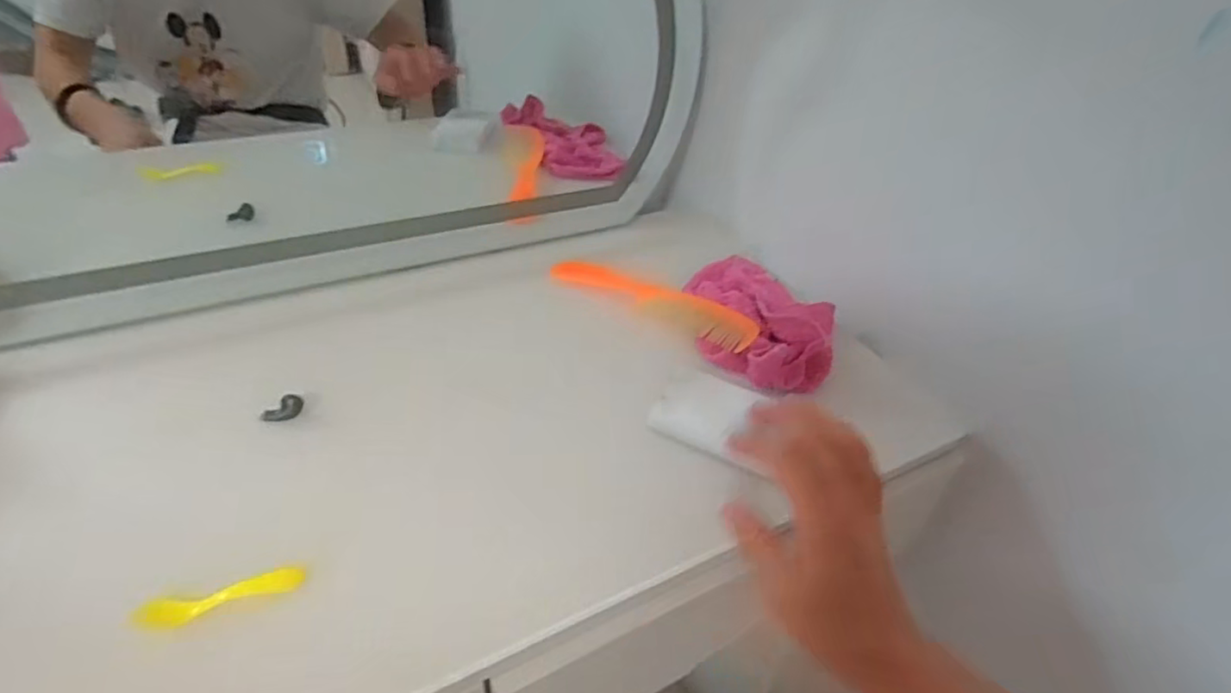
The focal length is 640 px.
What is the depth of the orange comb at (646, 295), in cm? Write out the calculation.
Edges: (561, 262), (756, 339)
Physical size ≈ 18.9 cm
Size in the image = √((756 - 561)² + (339 - 262)²) = 210 px
Distance = focal length × physical size / size in the image = 640 × 18.9 / 210 = 57.6 cm
